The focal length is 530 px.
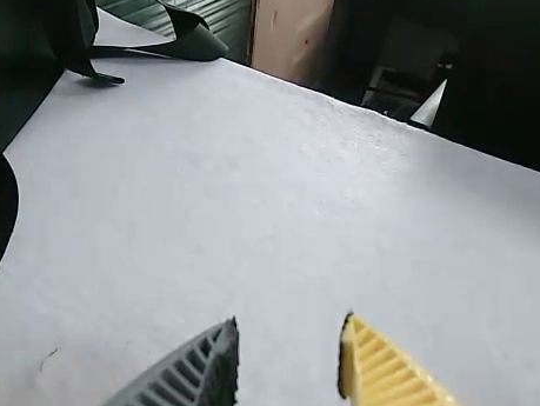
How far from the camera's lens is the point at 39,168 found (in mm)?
363

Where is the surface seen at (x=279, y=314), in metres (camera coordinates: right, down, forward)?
(0.005, 0.063, 0.295)

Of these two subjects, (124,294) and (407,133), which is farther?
(407,133)

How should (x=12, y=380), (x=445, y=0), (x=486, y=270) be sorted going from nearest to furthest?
(x=12, y=380) < (x=486, y=270) < (x=445, y=0)

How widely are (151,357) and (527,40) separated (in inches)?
16.93

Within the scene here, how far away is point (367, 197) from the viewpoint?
0.390 meters

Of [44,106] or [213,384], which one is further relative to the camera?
[44,106]

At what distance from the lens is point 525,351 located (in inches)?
11.77

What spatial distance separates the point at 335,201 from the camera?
1.246 ft

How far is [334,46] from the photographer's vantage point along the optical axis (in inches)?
55.76

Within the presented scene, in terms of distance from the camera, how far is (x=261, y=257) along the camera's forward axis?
32.8 cm

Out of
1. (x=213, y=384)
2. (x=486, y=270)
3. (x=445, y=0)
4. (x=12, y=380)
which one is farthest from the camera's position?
(x=445, y=0)

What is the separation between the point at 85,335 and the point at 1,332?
1.56 inches

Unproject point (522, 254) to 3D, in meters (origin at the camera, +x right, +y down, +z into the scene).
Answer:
(0.174, 0.036, 0.363)

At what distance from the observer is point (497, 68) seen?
1.706 ft

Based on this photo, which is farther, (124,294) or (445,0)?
(445,0)

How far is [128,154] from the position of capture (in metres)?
0.388

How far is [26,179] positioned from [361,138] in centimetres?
26.0

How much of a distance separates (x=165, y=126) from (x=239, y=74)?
0.118 metres

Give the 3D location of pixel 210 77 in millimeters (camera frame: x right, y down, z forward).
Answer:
(-55, -116, 495)

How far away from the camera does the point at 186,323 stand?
0.283 m

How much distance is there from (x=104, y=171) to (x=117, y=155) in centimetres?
2.0

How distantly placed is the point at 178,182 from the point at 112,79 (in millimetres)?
140
